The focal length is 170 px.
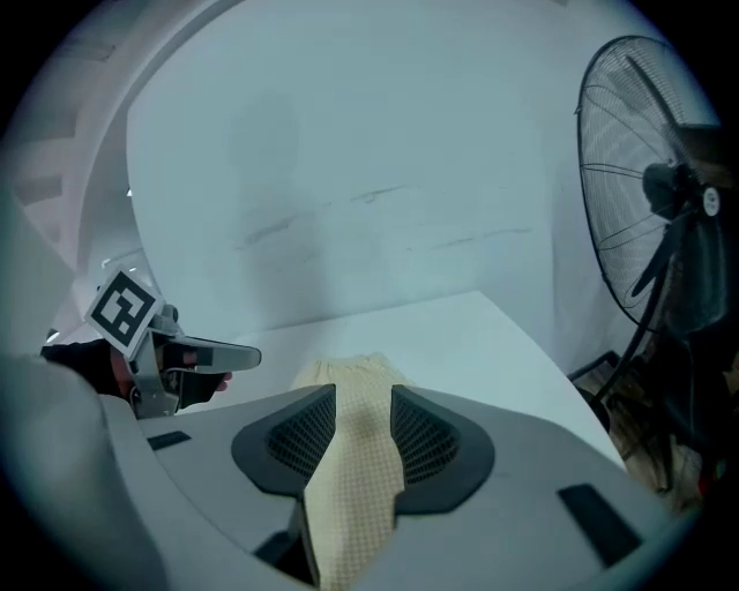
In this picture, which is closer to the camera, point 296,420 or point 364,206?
point 296,420

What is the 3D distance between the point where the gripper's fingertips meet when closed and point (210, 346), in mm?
162

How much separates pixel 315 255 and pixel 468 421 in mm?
436

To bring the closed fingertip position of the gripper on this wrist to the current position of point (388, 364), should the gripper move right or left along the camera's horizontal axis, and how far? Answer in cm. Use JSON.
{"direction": "right", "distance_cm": 4.1}

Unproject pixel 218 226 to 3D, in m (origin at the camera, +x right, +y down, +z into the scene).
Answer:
(-0.443, -0.220, 0.401)

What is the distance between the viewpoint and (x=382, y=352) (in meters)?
0.31

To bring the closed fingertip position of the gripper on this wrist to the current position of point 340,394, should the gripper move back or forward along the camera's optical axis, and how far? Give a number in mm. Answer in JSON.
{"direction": "forward", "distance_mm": 112}

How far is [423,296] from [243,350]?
40.2 cm

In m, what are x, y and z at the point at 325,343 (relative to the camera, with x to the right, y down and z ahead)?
(-0.094, 0.096, 0.374)

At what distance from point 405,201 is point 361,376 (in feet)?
1.20

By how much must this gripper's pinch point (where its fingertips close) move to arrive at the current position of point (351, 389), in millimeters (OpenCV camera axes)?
(-15, 70, 117)

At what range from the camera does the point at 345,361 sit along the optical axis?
0.29 meters

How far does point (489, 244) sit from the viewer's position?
374mm

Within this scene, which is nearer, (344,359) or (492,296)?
(344,359)

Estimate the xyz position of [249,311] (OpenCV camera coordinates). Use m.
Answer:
(-0.391, 0.036, 0.514)

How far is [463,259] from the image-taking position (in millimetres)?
396

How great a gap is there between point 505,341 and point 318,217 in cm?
46.0

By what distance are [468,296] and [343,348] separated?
0.33m

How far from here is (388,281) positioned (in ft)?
1.43

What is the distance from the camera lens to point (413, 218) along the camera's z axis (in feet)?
1.21

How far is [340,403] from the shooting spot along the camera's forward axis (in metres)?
0.20

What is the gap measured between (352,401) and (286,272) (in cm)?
37.7

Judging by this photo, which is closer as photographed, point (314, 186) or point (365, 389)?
point (365, 389)

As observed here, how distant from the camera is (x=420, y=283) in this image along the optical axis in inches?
16.92

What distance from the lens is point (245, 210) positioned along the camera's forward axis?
0.38 metres

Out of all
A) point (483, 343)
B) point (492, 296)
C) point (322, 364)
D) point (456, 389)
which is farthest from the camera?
point (492, 296)

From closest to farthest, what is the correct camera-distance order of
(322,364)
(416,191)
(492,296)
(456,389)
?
(456,389), (322,364), (416,191), (492,296)
